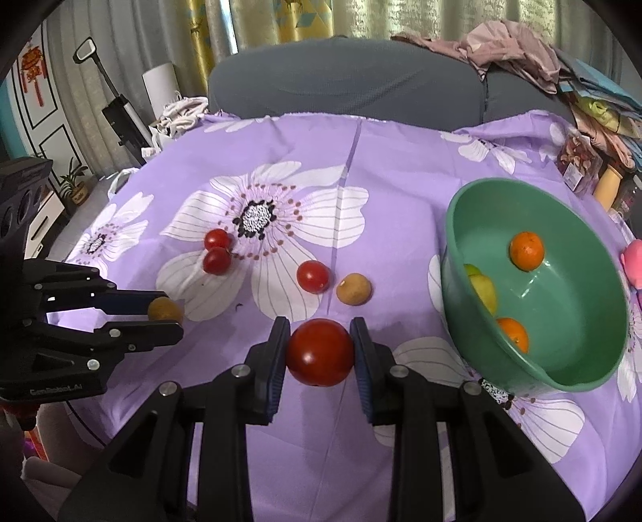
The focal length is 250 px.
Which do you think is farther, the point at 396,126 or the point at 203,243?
the point at 396,126

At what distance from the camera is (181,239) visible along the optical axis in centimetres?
24.1

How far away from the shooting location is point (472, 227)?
0.677ft

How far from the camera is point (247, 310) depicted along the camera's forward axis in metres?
0.204

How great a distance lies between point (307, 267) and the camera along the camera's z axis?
206 mm

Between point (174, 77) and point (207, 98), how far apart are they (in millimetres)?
463

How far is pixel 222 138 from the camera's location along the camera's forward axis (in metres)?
0.452

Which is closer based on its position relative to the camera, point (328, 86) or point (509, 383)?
point (509, 383)

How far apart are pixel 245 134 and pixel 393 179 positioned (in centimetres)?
33.2

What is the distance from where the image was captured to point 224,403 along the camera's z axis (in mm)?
61

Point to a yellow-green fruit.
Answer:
(484, 292)

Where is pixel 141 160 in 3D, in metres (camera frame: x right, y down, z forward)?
(-1.038, -0.589, 1.049)

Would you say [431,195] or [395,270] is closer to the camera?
[395,270]

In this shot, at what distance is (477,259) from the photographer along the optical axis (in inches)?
8.29

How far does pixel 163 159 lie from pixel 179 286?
40.1cm

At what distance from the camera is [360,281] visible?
0.627 ft

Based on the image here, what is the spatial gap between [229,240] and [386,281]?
0.164 meters

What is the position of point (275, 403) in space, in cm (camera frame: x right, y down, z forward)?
(-1.6, 4.8, 7.4)
